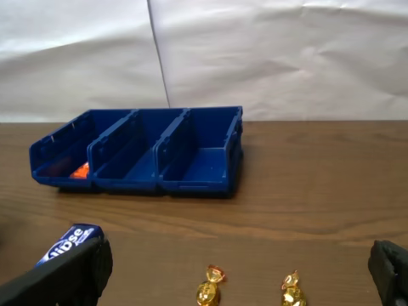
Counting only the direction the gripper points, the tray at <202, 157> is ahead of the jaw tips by 0.356 metres.
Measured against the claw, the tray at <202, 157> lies left.
